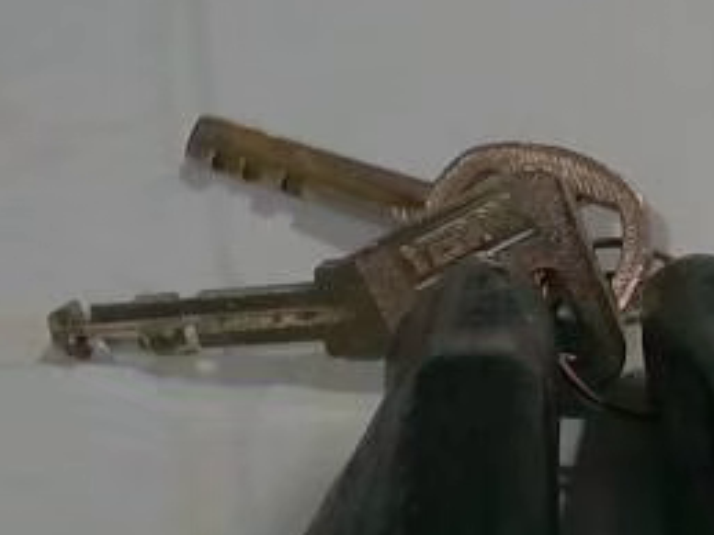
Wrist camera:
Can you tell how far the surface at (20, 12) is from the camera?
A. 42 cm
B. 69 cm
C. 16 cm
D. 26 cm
C
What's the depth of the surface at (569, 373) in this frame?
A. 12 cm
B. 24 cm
A
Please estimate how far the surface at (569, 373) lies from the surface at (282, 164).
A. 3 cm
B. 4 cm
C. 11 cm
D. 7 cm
B
